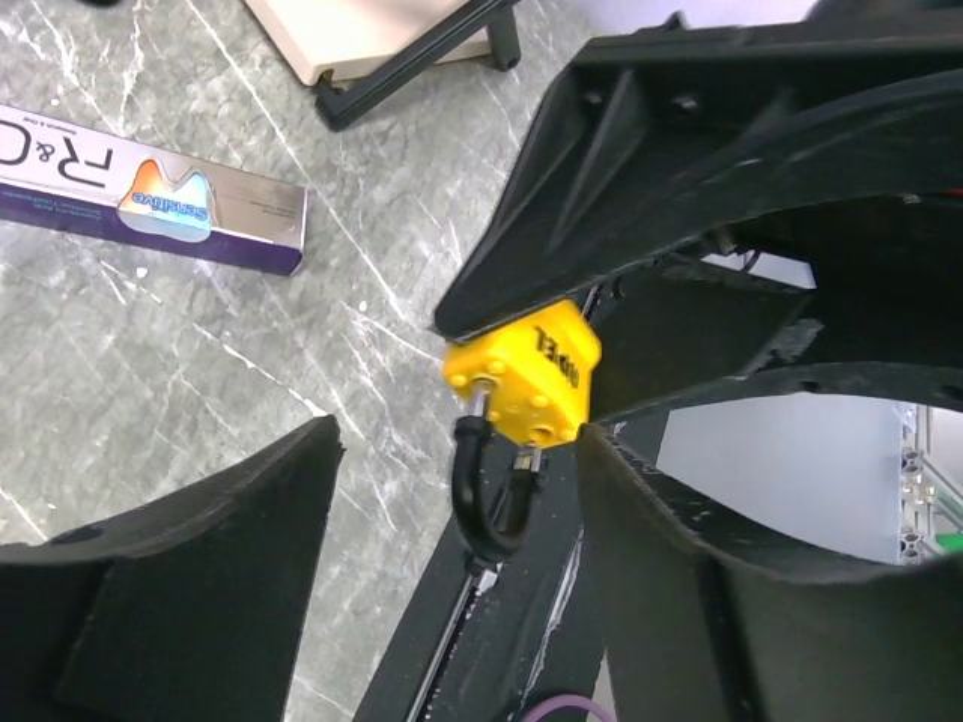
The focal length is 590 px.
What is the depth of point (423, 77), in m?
0.53
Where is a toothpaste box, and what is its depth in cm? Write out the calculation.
Pixel: (152, 187)
Edge pixels: (136, 244), (159, 149)
Size in the image = √((159 - 136)² + (244 - 149)²) = 98 px
Physical size ≈ 5.8 cm
Distance = focal length × physical size / size in the image = 590 × 5.8 / 98 = 34.9 cm
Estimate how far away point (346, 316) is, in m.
0.42
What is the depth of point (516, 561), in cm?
43.1
